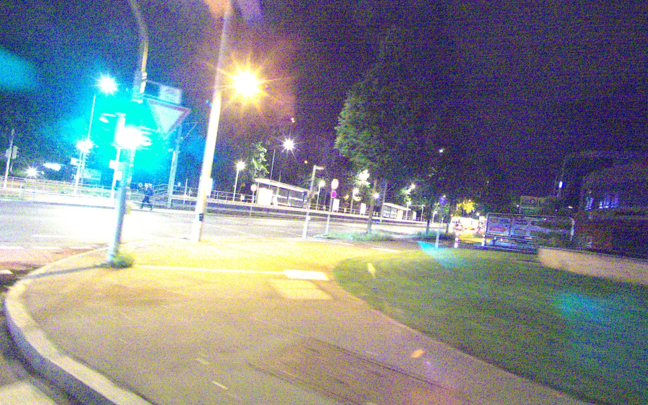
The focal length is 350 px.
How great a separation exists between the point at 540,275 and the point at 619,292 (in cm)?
119

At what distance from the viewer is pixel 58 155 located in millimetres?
41784

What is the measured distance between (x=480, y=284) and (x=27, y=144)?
52003mm

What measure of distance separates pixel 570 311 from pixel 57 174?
65.6 m

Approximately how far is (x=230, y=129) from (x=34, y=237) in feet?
159

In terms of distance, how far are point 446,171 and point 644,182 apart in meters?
28.3

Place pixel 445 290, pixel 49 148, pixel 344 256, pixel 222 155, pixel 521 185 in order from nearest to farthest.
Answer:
1. pixel 445 290
2. pixel 344 256
3. pixel 49 148
4. pixel 222 155
5. pixel 521 185

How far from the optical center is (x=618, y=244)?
168ft

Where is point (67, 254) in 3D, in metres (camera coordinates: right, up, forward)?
(-5.69, -1.12, 7.73)

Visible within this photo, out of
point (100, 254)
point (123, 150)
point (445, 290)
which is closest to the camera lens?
point (445, 290)

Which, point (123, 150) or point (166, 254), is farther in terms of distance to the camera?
point (166, 254)

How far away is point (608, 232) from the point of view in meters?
52.0

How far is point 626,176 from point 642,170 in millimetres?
1923

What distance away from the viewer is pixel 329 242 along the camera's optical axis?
17377 mm

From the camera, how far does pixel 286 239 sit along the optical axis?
660 inches

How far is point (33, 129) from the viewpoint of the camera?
133 ft

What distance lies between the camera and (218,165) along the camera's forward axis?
52.5m

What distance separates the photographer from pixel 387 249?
1640cm

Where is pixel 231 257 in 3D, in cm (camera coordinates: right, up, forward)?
(-245, -139, 918)

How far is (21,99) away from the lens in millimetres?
45251

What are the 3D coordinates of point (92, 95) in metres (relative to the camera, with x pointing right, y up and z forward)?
(-28.06, 12.47, 43.01)

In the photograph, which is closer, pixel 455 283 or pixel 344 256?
pixel 455 283

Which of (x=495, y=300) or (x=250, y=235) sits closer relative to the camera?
(x=495, y=300)
